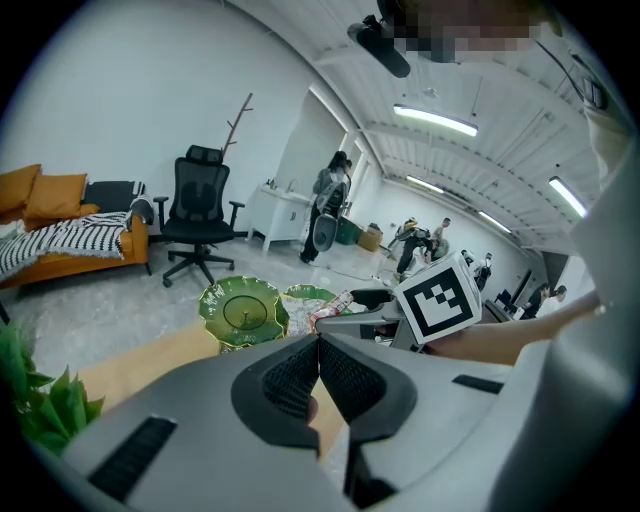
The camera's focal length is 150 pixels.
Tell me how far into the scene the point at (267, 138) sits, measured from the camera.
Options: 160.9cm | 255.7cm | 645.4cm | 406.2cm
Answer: 160.9cm
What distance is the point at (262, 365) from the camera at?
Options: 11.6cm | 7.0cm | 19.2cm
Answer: 7.0cm
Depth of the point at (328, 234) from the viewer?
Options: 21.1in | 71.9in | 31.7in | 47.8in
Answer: 71.9in
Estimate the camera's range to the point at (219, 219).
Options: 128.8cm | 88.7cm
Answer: 128.8cm
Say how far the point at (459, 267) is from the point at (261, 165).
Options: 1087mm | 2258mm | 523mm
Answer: 2258mm
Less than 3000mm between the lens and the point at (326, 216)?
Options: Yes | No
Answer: Yes
